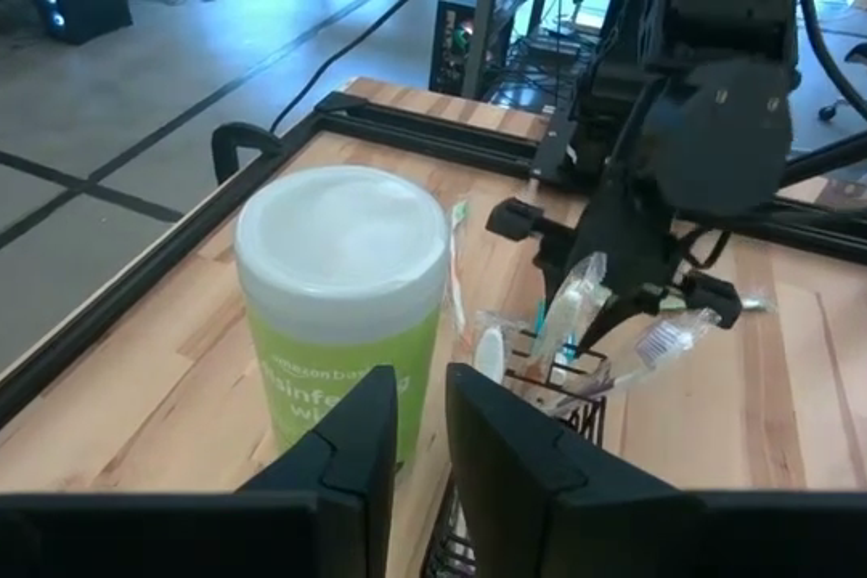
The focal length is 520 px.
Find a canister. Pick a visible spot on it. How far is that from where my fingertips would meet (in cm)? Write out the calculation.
Where the fingertips would meet: at (425, 385), depth ≈ 11.0 cm
Canister: at (344, 305), depth ≈ 22.3 cm
Ahead = object depth - fingertip depth = 22.3 - 11.0 = 11.3 cm
Right of the fingertips ≈ -2.4 cm
Down from the fingertips ≈ -1.4 cm
Total distance = √(ahead² + right² + down²) = √(11.3² + (-2.4)² + (-1.4)²) = 11.6 cm
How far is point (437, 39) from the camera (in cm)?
242.8
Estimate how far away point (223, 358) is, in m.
0.46
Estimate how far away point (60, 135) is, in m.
2.44
